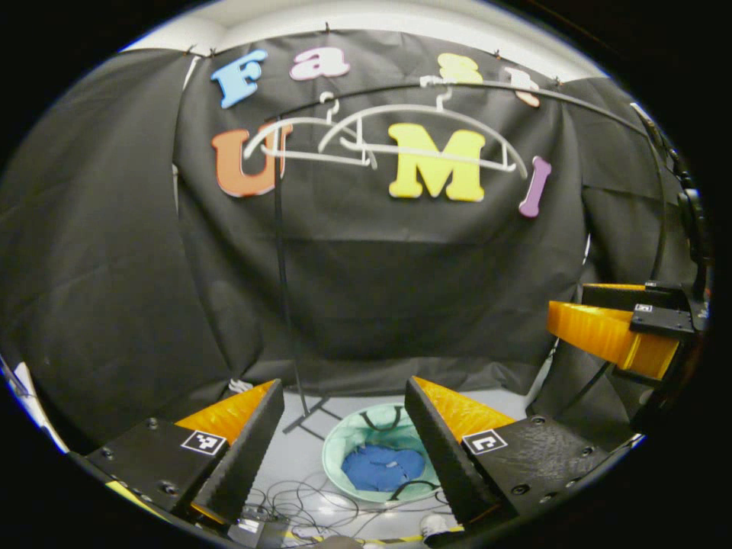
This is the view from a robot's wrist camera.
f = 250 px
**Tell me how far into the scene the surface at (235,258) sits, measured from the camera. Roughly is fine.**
80 cm

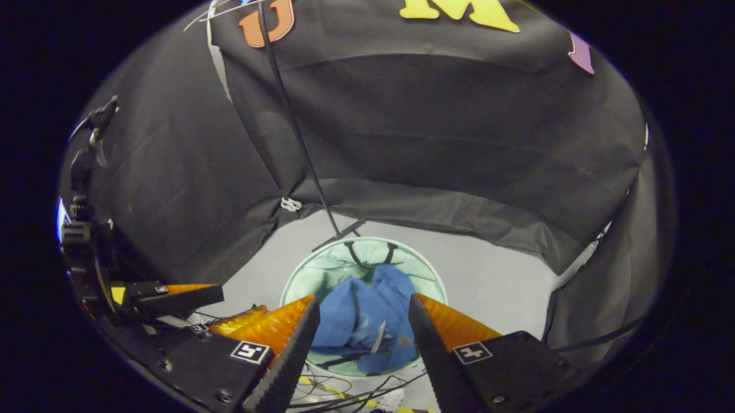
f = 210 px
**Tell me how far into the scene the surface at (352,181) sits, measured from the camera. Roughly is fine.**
93 cm

